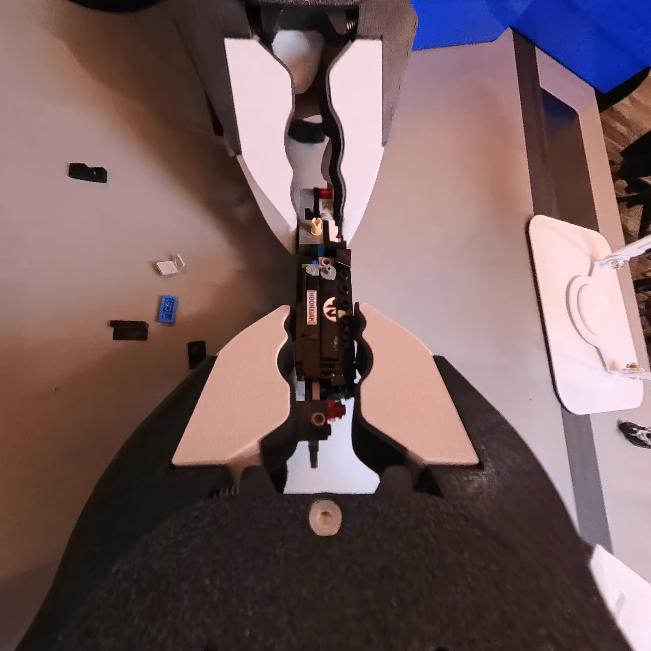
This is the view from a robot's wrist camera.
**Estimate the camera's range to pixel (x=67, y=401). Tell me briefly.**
Pixel (x=67, y=401) sits about 5.5 inches away.

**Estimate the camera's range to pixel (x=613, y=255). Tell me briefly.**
Pixel (x=613, y=255) sits about 12.8 inches away.

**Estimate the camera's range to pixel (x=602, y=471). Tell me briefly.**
Pixel (x=602, y=471) sits about 11.2 inches away.

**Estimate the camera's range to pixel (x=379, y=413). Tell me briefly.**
Pixel (x=379, y=413) sits about 2.9 inches away.

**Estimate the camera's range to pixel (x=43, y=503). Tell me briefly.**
Pixel (x=43, y=503) sits about 5.1 inches away.

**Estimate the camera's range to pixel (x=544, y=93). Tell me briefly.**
Pixel (x=544, y=93) sits about 15.4 inches away.

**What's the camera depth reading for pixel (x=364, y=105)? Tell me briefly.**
It's 5.1 inches away.

